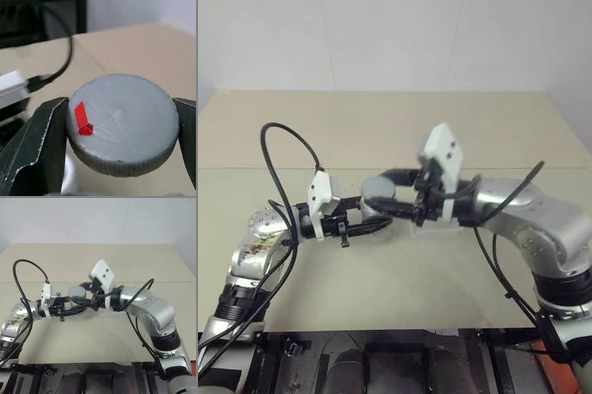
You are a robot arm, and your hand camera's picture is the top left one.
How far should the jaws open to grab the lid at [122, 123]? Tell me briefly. The lid at [122, 123] is roughly 1.8 in across.
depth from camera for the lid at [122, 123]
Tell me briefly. The lid at [122, 123] sits 3.4 in from the camera.
